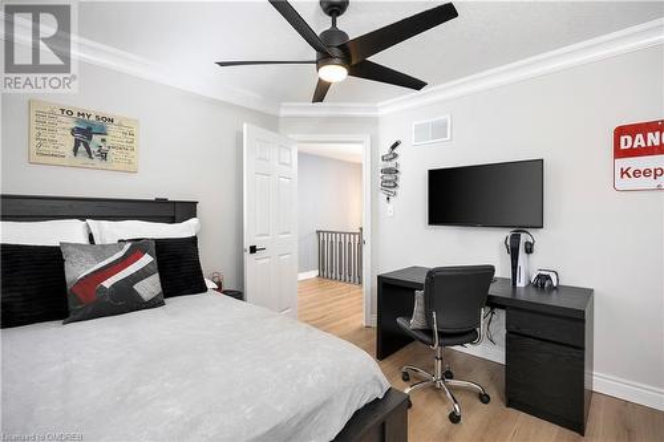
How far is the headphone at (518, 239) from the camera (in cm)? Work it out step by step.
Edge pixels: (504, 242), (535, 242)
Actual size across the line of sight ~ 25.1 cm
Apparent size = 535 - 504 = 31 px
Focal length ~ 320 px
Depth = focal length * actual size / apparent size = 320 * 25.1 / 31 = 259.1 cm
